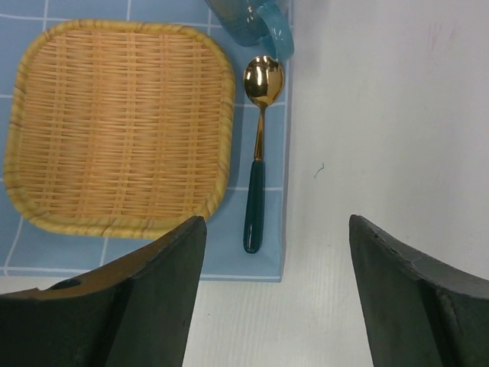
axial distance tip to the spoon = 192 millimetres.
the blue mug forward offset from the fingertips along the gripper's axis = 201 millimetres.
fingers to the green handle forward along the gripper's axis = 74 millimetres.
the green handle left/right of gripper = Left.
